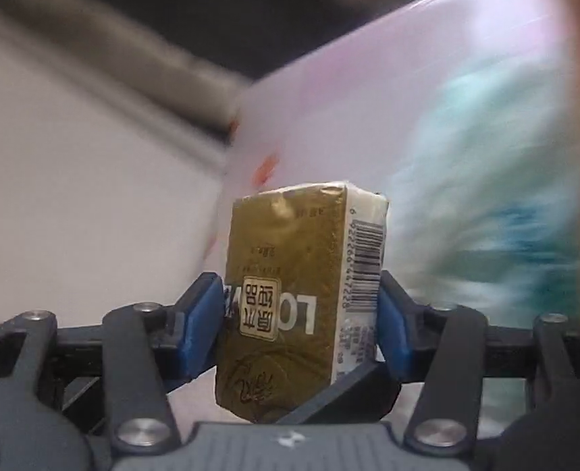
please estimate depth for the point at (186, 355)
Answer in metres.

Roughly 0.097 metres.

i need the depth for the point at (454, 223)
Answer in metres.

Roughly 0.272 metres.

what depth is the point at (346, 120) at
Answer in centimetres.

Roughly 56.6 centimetres.

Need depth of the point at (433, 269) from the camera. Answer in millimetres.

Roughly 278 millimetres.

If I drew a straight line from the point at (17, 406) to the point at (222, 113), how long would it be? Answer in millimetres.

Roughly 731 millimetres.

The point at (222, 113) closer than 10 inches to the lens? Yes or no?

No.

